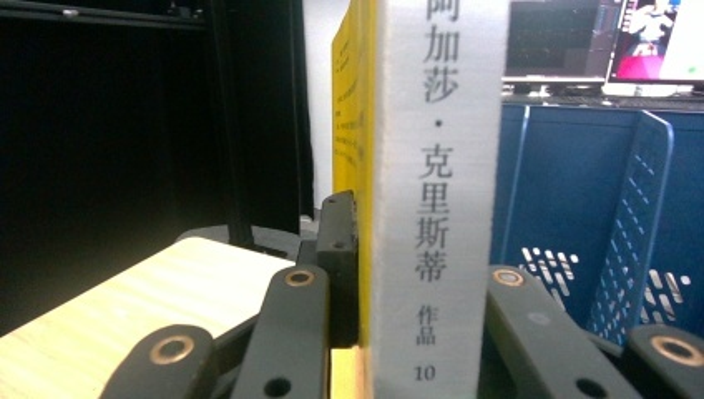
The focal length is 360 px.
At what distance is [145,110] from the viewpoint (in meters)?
1.338

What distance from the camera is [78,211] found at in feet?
3.887

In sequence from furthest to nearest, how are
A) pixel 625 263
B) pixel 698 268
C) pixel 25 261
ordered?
pixel 25 261 > pixel 698 268 > pixel 625 263

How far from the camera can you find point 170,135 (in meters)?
1.453

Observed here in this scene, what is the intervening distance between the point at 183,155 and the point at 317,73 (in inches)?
31.74

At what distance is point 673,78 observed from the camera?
4.853 feet

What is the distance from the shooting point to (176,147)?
1.487 meters

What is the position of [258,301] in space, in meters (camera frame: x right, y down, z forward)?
(-0.129, 0.143, 0.501)

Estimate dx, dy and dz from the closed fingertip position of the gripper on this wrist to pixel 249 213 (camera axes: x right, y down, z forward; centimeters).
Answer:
(-48.9, 6.3, 159.7)

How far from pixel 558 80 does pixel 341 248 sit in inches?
73.02

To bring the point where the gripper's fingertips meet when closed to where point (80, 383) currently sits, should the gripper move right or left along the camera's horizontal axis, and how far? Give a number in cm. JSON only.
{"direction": "left", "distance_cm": 29.6}

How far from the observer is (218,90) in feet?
4.821

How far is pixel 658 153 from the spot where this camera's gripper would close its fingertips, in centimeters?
22.8

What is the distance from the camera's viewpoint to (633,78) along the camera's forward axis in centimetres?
152.8

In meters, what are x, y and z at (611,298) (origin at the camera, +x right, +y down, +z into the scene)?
(0.204, 0.078, 0.280)

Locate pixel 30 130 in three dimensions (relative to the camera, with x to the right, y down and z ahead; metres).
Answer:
(-0.914, -0.195, 1.021)

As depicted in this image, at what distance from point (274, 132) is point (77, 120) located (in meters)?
0.665

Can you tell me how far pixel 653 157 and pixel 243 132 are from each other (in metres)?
1.514

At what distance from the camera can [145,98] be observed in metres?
1.329

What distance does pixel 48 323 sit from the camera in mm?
465

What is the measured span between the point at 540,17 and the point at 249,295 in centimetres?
168.0

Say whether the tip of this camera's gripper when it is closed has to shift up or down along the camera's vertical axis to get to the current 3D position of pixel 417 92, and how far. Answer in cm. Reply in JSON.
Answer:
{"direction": "up", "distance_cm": 2.0}

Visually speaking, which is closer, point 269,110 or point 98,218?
point 98,218

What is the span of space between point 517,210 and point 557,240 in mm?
46

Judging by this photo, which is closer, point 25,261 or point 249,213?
point 25,261

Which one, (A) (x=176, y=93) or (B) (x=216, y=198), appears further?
(B) (x=216, y=198)

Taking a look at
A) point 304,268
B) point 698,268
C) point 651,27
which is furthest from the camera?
point 651,27
